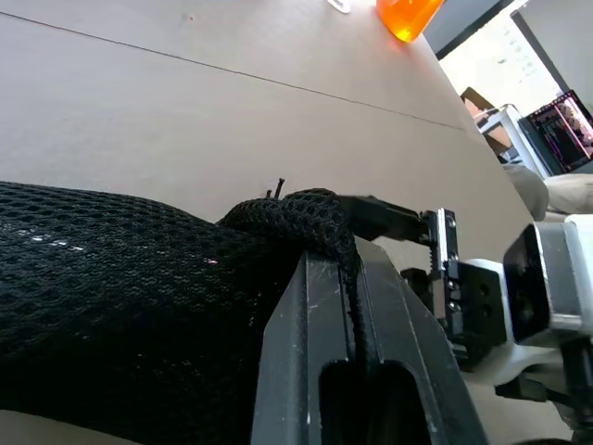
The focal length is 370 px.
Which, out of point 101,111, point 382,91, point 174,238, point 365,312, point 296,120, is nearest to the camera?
point 365,312

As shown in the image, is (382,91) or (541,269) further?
(382,91)

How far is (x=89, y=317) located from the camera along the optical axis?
0.287ft

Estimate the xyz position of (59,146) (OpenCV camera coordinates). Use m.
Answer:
(-0.098, -0.030, 0.147)

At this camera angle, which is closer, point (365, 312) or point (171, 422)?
point (365, 312)

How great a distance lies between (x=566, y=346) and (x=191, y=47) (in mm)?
253

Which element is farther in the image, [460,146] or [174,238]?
[460,146]

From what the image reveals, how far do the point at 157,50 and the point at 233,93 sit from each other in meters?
0.052

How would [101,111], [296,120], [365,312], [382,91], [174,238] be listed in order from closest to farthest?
1. [365,312]
2. [174,238]
3. [101,111]
4. [296,120]
5. [382,91]

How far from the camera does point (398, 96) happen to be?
45.7cm

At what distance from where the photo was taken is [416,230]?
6.91 inches

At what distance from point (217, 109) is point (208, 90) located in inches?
0.61

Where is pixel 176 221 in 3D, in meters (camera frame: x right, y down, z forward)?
(-0.034, 0.000, 0.100)

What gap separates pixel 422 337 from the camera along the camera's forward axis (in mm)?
62

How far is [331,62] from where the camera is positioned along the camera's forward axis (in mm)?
376

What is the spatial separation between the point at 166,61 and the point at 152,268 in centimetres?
17.0

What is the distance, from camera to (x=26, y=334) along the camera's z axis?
8.3 centimetres

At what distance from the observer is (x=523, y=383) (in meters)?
0.161

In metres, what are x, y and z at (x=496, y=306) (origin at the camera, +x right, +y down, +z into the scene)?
(0.078, 0.034, 0.144)

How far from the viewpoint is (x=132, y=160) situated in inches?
6.54

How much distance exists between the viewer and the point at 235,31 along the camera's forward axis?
283mm

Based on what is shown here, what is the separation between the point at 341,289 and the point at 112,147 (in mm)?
139

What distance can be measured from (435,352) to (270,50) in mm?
299
